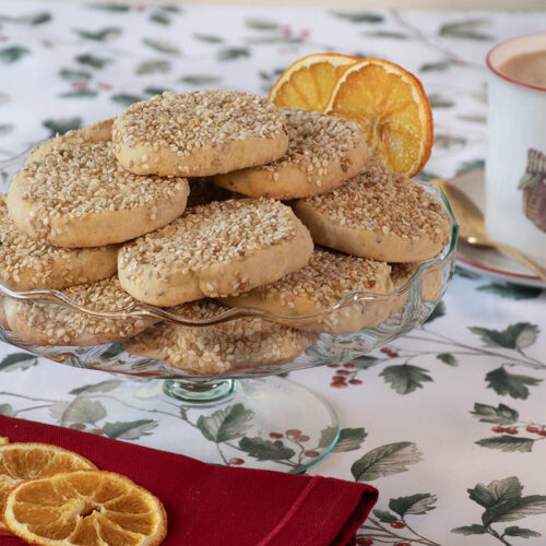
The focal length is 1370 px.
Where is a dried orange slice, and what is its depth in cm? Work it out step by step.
Position in the image: (387, 113)
Edges: (352, 66), (425, 163)
Size in pixels = sqrt((425 - 352)**2 + (163 - 66)**2) = 121 px
Real size ~ 5.0 cm
Distance from the camera = focal length * real size / size in pixels = 1370 * 5.0 / 121 = 56.6 cm
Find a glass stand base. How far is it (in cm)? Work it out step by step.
Position in the image: (244, 420)
Edges: (123, 396), (337, 436)
Size in pixels = sqrt((337 - 123)**2 + (436 - 396)**2) = 218 px
Real size ~ 8.2 cm
Distance from the camera = focal length * real size / size in pixels = 1370 * 8.2 / 218 = 51.5 cm
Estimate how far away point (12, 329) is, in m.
0.462
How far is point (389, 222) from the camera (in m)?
0.478
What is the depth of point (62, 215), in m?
0.453
